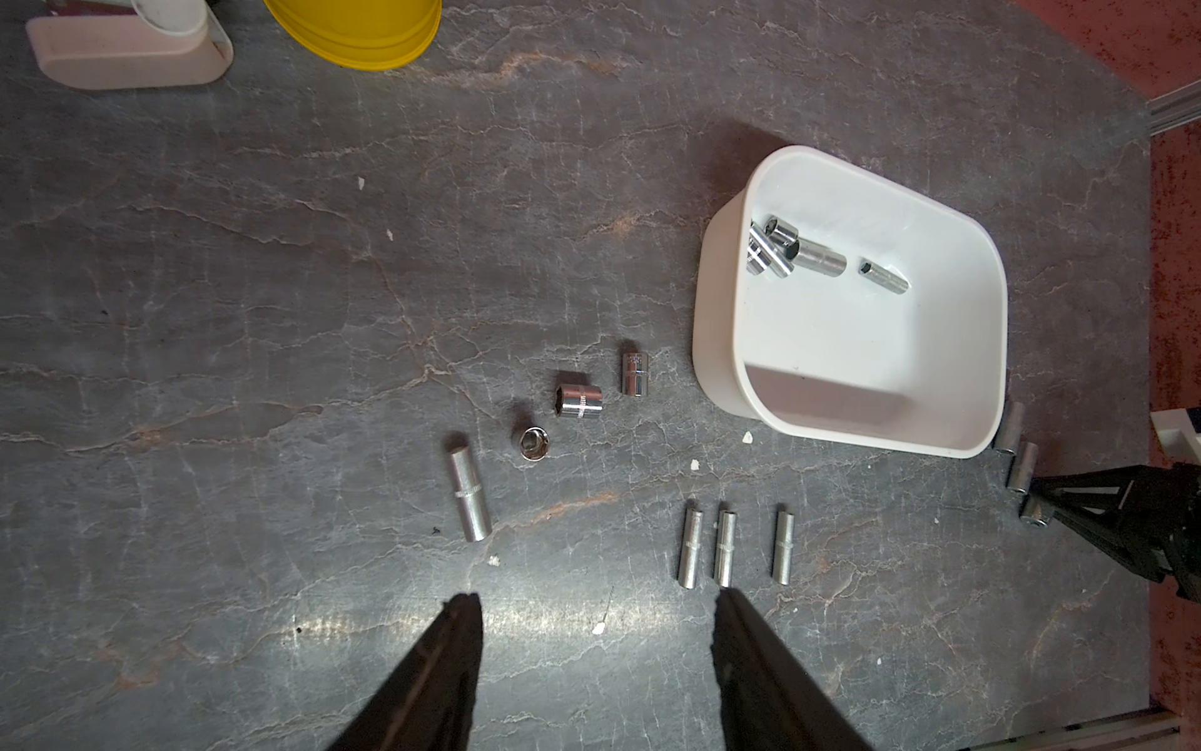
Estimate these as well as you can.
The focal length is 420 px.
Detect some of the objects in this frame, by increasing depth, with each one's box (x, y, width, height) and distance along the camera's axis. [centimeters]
- yellow bucket: [265, 0, 177, 71]; 21.5 cm
- silver metal socket: [449, 446, 43, 96]; 23.1 cm
- silver metal socket: [515, 426, 34, 36]; 23.6 cm
- silver metal socket: [555, 384, 47, 35]; 25.0 cm
- silver metal socket: [622, 352, 28, 45]; 26.8 cm
- silver metal socket: [677, 506, 27, 83]; 28.2 cm
- silver metal socket: [714, 510, 22, 78]; 29.1 cm
- silver metal socket: [747, 240, 24, 35]; 30.6 cm
- silver metal socket: [772, 509, 22, 77]; 31.0 cm
- silver metal socket: [749, 222, 45, 56]; 31.4 cm
- silver metal socket: [791, 238, 56, 39]; 32.7 cm
- silver metal socket: [858, 258, 52, 36]; 35.2 cm
- white plastic container: [693, 146, 314, 312]; 37.0 cm
- silver metal socket: [993, 401, 32, 53]; 40.2 cm

